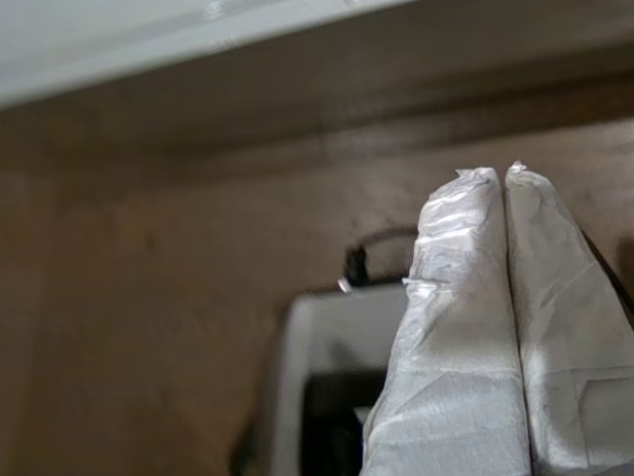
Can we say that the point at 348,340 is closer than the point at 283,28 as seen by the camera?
No

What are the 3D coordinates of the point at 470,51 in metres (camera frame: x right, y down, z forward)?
(0.122, -0.148, 0.514)

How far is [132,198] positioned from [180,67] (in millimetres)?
865

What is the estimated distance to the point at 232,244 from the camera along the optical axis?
116.9cm

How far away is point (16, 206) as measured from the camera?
142.5cm

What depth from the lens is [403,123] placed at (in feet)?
3.221

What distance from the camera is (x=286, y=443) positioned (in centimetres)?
84.9

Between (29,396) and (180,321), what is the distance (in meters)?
0.437

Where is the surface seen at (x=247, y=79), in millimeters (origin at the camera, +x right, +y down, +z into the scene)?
(-50, -119, 515)

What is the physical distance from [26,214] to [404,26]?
1.190m

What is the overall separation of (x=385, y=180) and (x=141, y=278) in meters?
0.523

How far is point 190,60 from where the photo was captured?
0.423m

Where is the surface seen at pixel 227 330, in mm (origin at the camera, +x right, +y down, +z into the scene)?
(-148, 160, 1198)

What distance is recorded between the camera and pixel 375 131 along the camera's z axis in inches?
39.66

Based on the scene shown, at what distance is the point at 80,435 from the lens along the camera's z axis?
141.1 cm

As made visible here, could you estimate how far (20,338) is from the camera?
4.814ft

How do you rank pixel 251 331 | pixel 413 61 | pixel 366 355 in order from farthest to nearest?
1. pixel 251 331
2. pixel 366 355
3. pixel 413 61

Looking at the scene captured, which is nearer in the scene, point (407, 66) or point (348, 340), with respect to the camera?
point (407, 66)

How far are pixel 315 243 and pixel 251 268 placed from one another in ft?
0.443

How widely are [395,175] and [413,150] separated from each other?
48 millimetres

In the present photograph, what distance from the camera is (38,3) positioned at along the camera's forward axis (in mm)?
462

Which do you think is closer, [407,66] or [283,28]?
[283,28]

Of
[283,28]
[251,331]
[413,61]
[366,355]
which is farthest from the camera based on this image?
[251,331]
